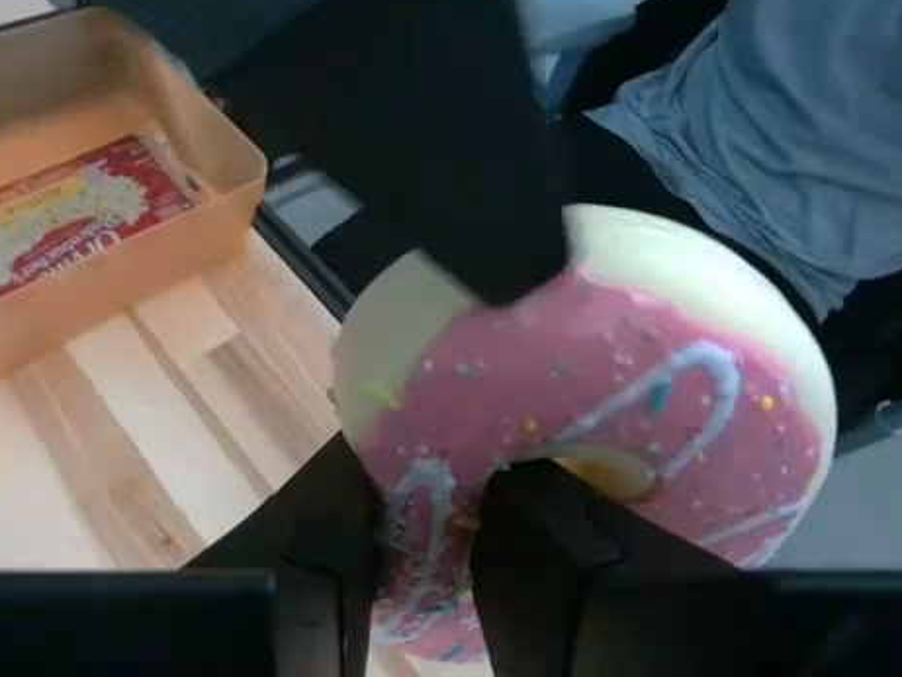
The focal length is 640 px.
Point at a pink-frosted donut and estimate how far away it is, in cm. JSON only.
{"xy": [652, 361], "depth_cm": 7.3}
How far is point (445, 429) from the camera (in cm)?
7.5
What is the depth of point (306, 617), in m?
0.038
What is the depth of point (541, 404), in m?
0.074
